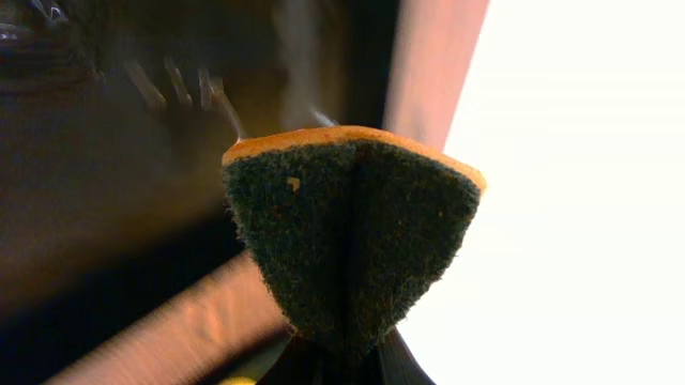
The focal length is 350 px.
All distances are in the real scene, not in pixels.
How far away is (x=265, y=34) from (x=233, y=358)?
289 millimetres

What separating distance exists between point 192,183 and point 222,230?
0.139 feet

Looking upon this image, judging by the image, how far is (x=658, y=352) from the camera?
36.0 cm

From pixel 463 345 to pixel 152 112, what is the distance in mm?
629

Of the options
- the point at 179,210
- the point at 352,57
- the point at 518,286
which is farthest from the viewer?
the point at 518,286

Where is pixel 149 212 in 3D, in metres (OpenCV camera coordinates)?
(-0.099, 0.010, 0.174)

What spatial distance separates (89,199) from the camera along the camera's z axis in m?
0.150

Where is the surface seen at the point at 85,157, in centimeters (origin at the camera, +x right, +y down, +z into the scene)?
(-10.5, -1.4, 13.9)

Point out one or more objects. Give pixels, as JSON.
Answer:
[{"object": "sponge", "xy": [353, 246]}]

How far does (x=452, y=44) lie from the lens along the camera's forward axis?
0.300 meters

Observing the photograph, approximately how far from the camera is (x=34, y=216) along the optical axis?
5.43 inches

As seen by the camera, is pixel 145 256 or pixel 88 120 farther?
pixel 145 256

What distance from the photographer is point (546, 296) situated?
1.438ft

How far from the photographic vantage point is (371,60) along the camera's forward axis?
21.0cm

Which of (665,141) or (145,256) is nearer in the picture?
(145,256)

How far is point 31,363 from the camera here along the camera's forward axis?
175 millimetres

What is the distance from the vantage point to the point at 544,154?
356 millimetres

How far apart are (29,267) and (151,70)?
100 mm
